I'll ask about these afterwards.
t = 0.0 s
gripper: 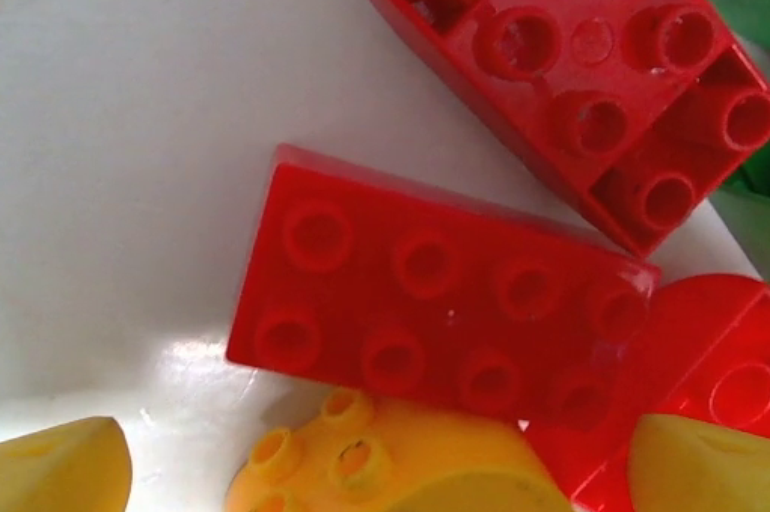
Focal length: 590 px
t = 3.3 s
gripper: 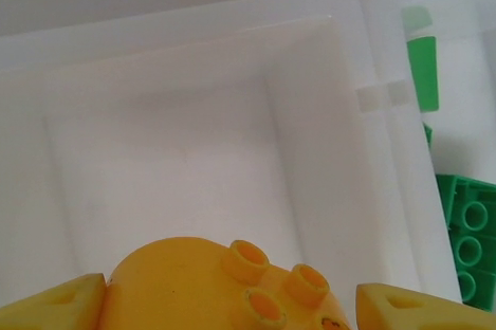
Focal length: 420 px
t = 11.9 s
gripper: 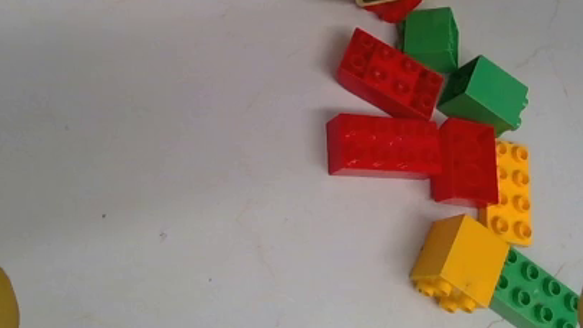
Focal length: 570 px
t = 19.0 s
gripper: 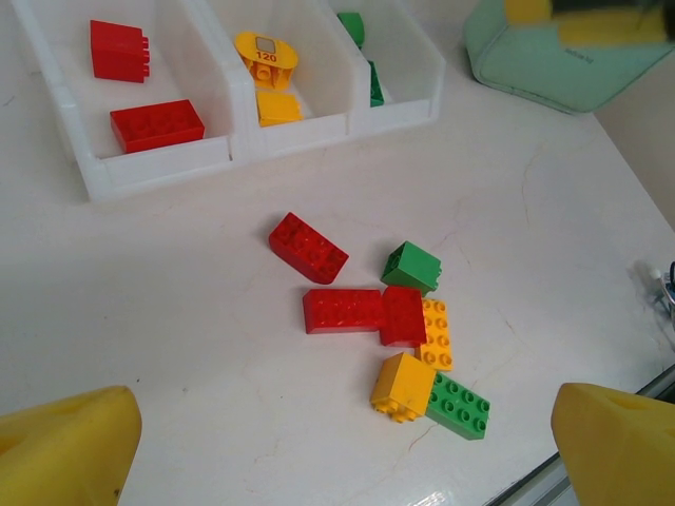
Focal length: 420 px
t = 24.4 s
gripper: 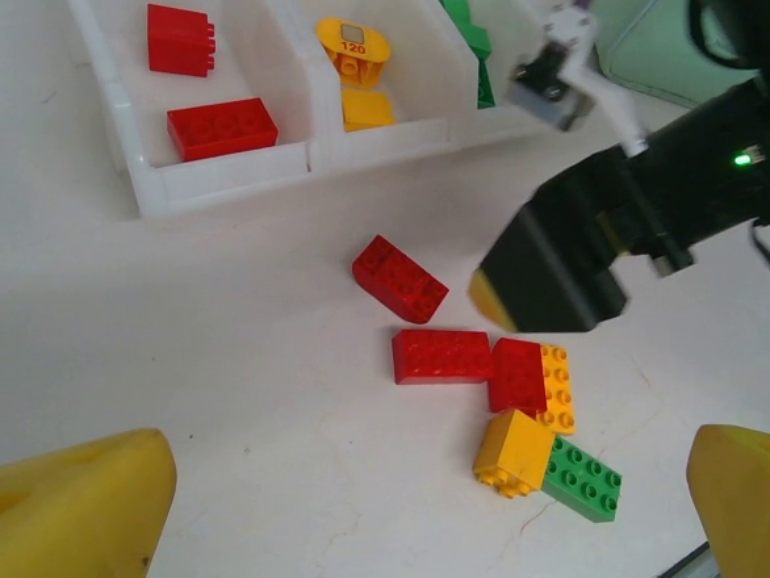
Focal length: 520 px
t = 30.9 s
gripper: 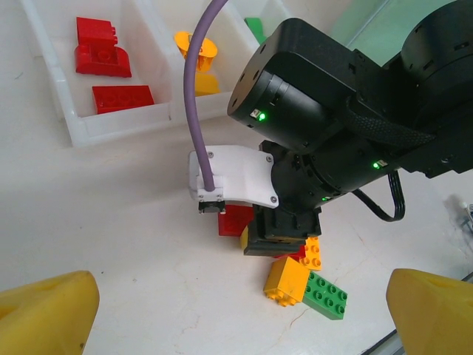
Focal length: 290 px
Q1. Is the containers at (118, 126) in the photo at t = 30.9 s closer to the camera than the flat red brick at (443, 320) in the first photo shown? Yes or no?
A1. no

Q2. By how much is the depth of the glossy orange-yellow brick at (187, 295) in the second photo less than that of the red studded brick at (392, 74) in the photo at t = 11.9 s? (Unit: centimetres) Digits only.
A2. 26.5

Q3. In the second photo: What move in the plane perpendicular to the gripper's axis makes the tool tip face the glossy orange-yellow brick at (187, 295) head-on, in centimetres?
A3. left: 0.9, then up: 1.7

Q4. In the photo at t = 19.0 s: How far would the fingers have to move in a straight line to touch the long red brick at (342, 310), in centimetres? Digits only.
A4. 23.5

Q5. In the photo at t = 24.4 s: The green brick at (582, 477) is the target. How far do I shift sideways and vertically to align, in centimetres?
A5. right: 10.2, then down: 19.8

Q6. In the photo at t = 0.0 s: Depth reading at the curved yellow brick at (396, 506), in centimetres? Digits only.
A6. 8.5

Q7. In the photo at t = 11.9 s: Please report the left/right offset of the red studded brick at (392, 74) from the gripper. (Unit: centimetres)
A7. right: 5.9

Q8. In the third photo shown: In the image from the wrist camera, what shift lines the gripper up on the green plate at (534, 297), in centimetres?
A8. right: 13.6, then down: 17.2

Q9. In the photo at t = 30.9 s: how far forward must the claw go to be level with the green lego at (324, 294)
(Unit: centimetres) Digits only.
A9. 17.1

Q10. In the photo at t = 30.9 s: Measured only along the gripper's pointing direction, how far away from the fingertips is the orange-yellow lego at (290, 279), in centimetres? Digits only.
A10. 16.2

